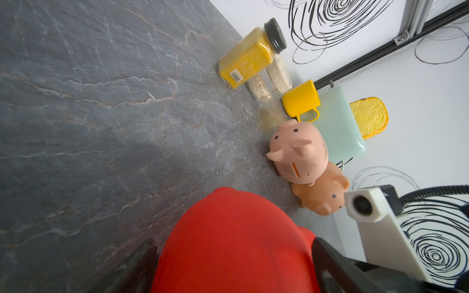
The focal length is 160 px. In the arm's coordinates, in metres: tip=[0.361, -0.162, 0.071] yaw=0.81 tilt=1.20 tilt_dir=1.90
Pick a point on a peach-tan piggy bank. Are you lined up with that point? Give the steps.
Peach-tan piggy bank: pixel (321, 197)
Going straight down, the gripper lands at: (233, 240)
Gap right in the image ~ 0.290 m
Gap up in the image ~ 0.075 m
Image right, in the arm's axes = (cos(yaw), sin(yaw)) = (cos(0.81), sin(0.81)) = (0.689, 0.724)
Image up, in the arm's axes = (-sin(yaw), cos(yaw)) = (-0.724, 0.689)
Move = gap right * image right + gap up * image up = 0.290 * (0.689, 0.724) + 0.075 * (-0.724, 0.689) = (0.146, 0.262) m
New position = tip + move = (0.361, -0.162) + (0.146, 0.262) = (0.507, 0.100) m
Length of the move = sqrt(0.146**2 + 0.262**2) = 0.300 m
Lined up (within 0.02 m)? 0.300 >= 0.02, so no
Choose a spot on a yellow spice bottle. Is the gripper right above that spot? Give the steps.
Yellow spice bottle: pixel (250, 57)
Going straight down, the gripper lands at: (233, 240)
Gap right in the image ~ 0.052 m
Gap up in the image ~ 0.227 m
Image right, in the arm's axes = (cos(yaw), sin(yaw)) = (cos(0.81), sin(0.81)) = (0.689, 0.724)
Image up, in the arm's axes = (-sin(yaw), cos(yaw)) = (-0.724, 0.689)
Move = gap right * image right + gap up * image up = 0.052 * (0.689, 0.724) + 0.227 * (-0.724, 0.689) = (-0.129, 0.194) m
New position = tip + move = (0.361, -0.162) + (-0.129, 0.194) = (0.232, 0.032) m
Length of the move = sqrt((-0.129)**2 + 0.194**2) = 0.233 m
Lined up (within 0.02 m)? 0.233 >= 0.02, so no
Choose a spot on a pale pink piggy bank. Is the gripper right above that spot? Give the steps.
Pale pink piggy bank: pixel (298, 156)
Going straight down, the gripper lands at: (233, 240)
Gap right in the image ~ 0.183 m
Gap up in the image ~ 0.121 m
Image right, in the arm's axes = (cos(yaw), sin(yaw)) = (cos(0.81), sin(0.81)) = (0.689, 0.724)
Image up, in the arm's axes = (-sin(yaw), cos(yaw)) = (-0.724, 0.689)
Move = gap right * image right + gap up * image up = 0.183 * (0.689, 0.724) + 0.121 * (-0.724, 0.689) = (0.038, 0.216) m
New position = tip + move = (0.361, -0.162) + (0.038, 0.216) = (0.399, 0.054) m
Length of the move = sqrt(0.038**2 + 0.216**2) = 0.219 m
Lined up (within 0.02 m)? 0.219 >= 0.02, so no
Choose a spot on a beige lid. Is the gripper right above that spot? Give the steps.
Beige lid: pixel (277, 71)
Going straight down, the gripper lands at: (233, 240)
Gap right in the image ~ 0.131 m
Gap up in the image ~ 0.267 m
Image right, in the arm's axes = (cos(yaw), sin(yaw)) = (cos(0.81), sin(0.81)) = (0.689, 0.724)
Image up, in the arm's axes = (-sin(yaw), cos(yaw)) = (-0.724, 0.689)
Move = gap right * image right + gap up * image up = 0.131 * (0.689, 0.724) + 0.267 * (-0.724, 0.689) = (-0.103, 0.279) m
New position = tip + move = (0.361, -0.162) + (-0.103, 0.279) = (0.258, 0.117) m
Length of the move = sqrt((-0.103)**2 + 0.279**2) = 0.297 m
Lined up (within 0.02 m)? 0.297 >= 0.02, so no
